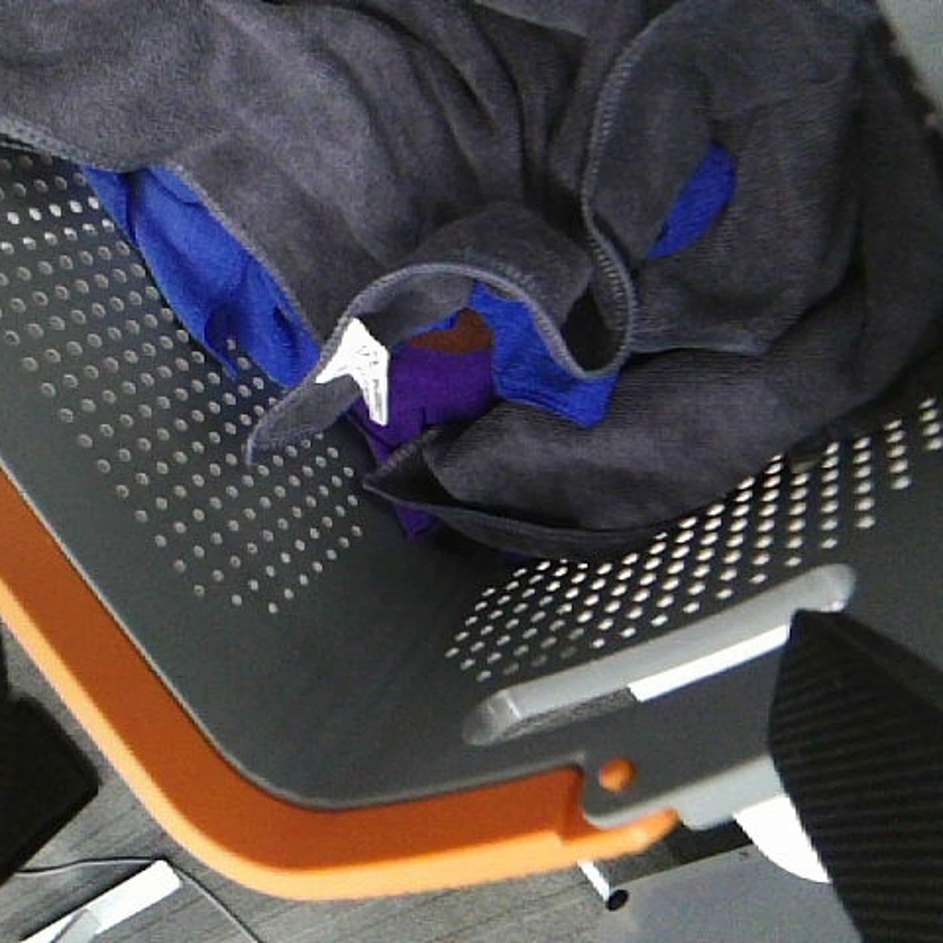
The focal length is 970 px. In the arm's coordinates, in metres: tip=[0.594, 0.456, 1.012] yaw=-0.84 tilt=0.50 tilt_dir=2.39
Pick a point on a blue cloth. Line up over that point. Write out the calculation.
Blue cloth: at (211, 256)
Going straight down, the gripper lands at: (721, 292)
Offset right in the image ≈ -0.191 m
Offset up in the image ≈ -0.013 m (measured in the arm's xy plane; from this camera angle, the point appears above the landing spot)
Image right, in the arm's axes = (cos(yaw), sin(yaw)) = (cos(-0.84), sin(-0.84)) = (0.667, -0.745)
Image up, in the arm's axes = (-sin(yaw), cos(yaw)) = (0.745, 0.667)
Move = offset right × image right + offset up × image up = -0.191 × (0.667, -0.745) + (-0.013) × (0.745, 0.667) = (-0.137, 0.134) m
New position = tip + move = (0.594, 0.456) + (-0.137, 0.134) = (0.457, 0.590) m
Distance to move = √((-0.137)² + 0.134²) = 0.192 m
Lined up to begin with (within 0.02 m)? 0.192 ≥ 0.02, so no
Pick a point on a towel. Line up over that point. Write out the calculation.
Towel: at (417, 138)
Going straight down, the gripper lands at: (721, 292)
Offset right in the image ≈ -0.101 m
Offset up in the image ≈ 0.039 m
Image right, in the arm's axes = (cos(yaw), sin(yaw)) = (cos(-0.84), sin(-0.84)) = (0.667, -0.745)
Image up, in the arm's axes = (-sin(yaw), cos(yaw)) = (0.745, 0.667)
Move = offset right × image right + offset up × image up = -0.101 × (0.667, -0.745) + 0.039 × (0.745, 0.667) = (-0.038, 0.101) m
New position = tip + move = (0.594, 0.456) + (-0.038, 0.101) = (0.556, 0.557) m
Distance to move = √((-0.038)² + 0.101²) = 0.108 m
Lined up to begin with (within 0.02 m)? 0.108 ≥ 0.02, so no
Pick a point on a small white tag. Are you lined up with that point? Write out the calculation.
Small white tag: at (352, 366)
Going straight down, the gripper lands at: (721, 292)
Offset right in the image ≈ -0.090 m
Offset up in the image ≈ -0.020 m
Image right, in the arm's axes = (cos(yaw), sin(yaw)) = (cos(-0.84), sin(-0.84)) = (0.667, -0.745)
Image up, in the arm's axes = (-sin(yaw), cos(yaw)) = (0.745, 0.667)
Move = offset right × image right + offset up × image up = -0.090 × (0.667, -0.745) + (-0.020) × (0.745, 0.667) = (-0.075, 0.054) m
New position = tip + move = (0.594, 0.456) + (-0.075, 0.054) = (0.519, 0.510) m
Distance to move = √((-0.075)² + 0.054²) = 0.092 m
Lined up (within 0.02 m)? 0.092 ≥ 0.02, so no
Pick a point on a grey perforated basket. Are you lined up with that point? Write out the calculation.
Grey perforated basket: at (122, 511)
Going straight down, the gripper lands at: (721, 292)
Offset right in the image ≈ -0.162 m
Offset up in the image ≈ -0.075 m
Image right, in the arm's axes = (cos(yaw), sin(yaw)) = (cos(-0.84), sin(-0.84)) = (0.667, -0.745)
Image up, in the arm's axes = (-sin(yaw), cos(yaw)) = (0.745, 0.667)
Move = offset right × image right + offset up × image up = -0.162 × (0.667, -0.745) + (-0.075) × (0.745, 0.667) = (-0.164, 0.071) m
New position = tip + move = (0.594, 0.456) + (-0.164, 0.071) = (0.430, 0.527) m
Distance to move = √((-0.164)² + 0.071²) = 0.179 m
Lined up (within 0.02 m)? 0.179 ≥ 0.02, so no
